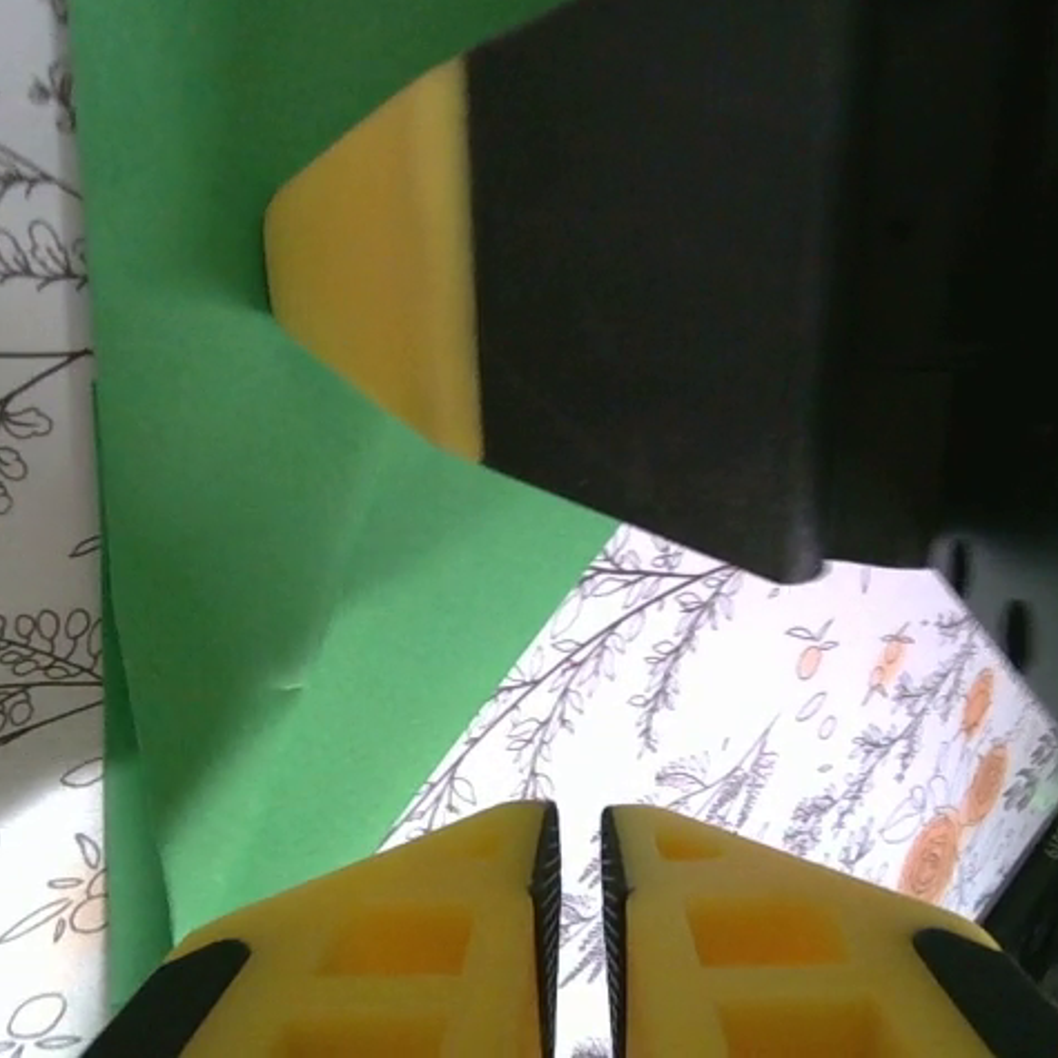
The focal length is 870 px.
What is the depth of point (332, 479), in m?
0.115
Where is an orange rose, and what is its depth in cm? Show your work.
Location: (990, 774)
Edges: (970, 825), (1002, 744)
Size in pixels = sqrt((1002 - 970)**2 + (825 - 744)**2) = 87 px
Actual size ~ 3.0 cm
Depth = focal length * actual size / size in pixels = 870 * 3.0 / 87 = 30.0 cm
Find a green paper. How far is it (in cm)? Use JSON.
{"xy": [330, 584], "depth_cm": 11.8}
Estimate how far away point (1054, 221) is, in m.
0.072
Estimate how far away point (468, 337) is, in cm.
8.0
